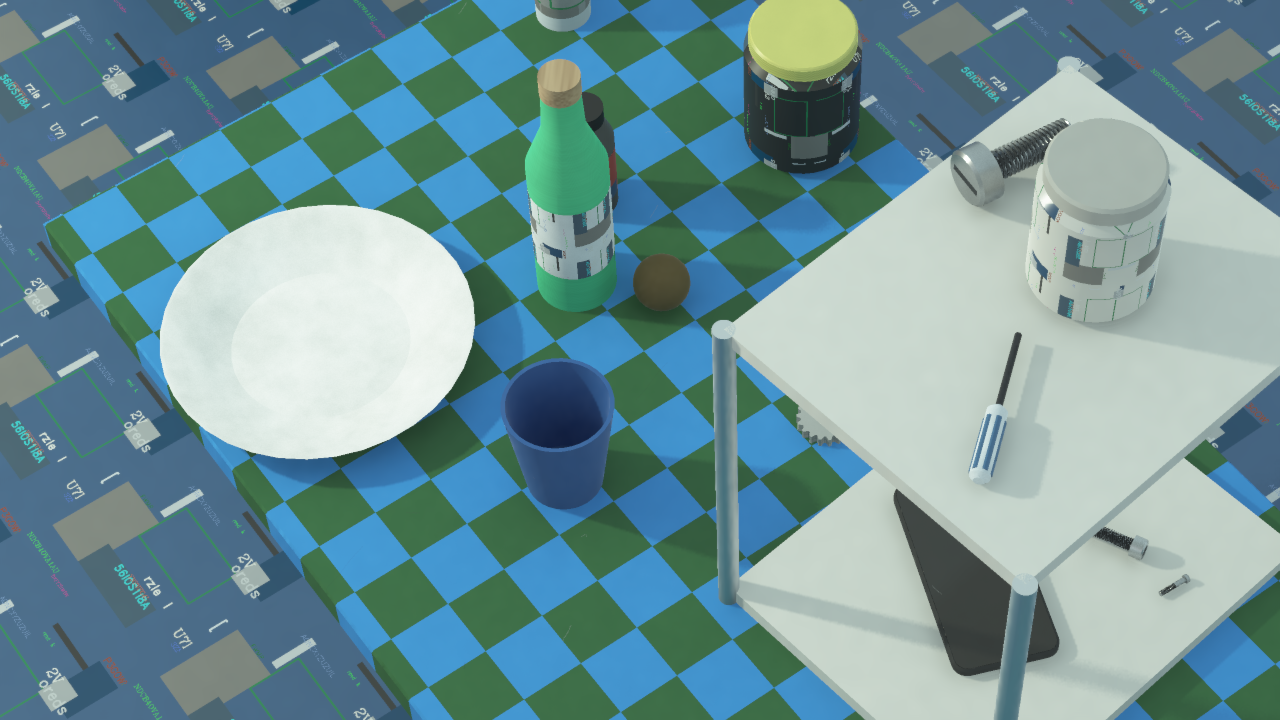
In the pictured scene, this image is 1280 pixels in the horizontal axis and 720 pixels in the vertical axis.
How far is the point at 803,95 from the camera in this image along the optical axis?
6.839 feet

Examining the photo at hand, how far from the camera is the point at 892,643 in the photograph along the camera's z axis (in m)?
1.91

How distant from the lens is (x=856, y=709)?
1.89 meters

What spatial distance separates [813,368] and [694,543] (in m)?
0.33

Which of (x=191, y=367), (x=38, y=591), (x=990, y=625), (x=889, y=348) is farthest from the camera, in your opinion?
(x=38, y=591)

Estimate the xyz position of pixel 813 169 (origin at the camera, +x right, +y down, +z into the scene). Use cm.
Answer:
(13.3, -14.6, 215.5)

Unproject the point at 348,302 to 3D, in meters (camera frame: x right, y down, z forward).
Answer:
(-0.218, -0.043, 2.104)

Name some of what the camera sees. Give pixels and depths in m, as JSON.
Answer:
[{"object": "bolt", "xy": [1125, 542], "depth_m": 1.934}, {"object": "ball", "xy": [661, 282], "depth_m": 2.061}]

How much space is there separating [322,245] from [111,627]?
0.73 meters

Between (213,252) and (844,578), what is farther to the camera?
(213,252)

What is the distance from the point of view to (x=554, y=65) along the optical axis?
76.06 inches

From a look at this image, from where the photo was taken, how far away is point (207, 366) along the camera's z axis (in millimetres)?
2066

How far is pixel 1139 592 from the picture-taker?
192.2 centimetres

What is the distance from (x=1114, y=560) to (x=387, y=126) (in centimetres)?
67.4

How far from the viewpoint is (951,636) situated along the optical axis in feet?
6.23

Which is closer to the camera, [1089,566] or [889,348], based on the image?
[889,348]

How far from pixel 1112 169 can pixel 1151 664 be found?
42.1 cm

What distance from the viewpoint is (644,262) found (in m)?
2.07
